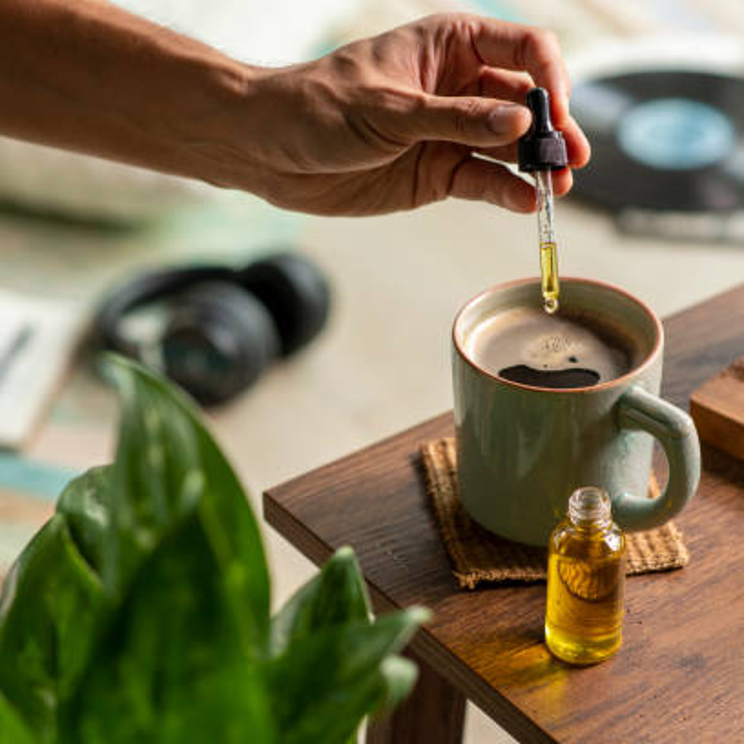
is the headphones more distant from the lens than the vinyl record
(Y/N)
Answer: N
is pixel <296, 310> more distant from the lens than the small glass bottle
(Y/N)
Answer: Y
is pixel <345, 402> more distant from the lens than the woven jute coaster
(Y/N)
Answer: Y
